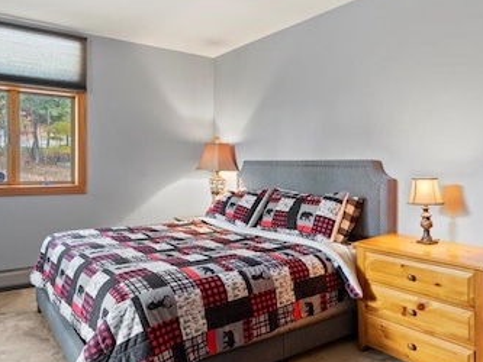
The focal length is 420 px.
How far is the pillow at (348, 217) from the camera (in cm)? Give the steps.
Edge pixels: (356, 196), (340, 243)
Actual span ~ 35.9 cm
Apparent span = sqrt((356 - 340)**2 + (243 - 196)**2) = 50 px
Distance from the camera = focal length * actual span / apparent span = 420 * 35.9 / 50 = 301.6 cm
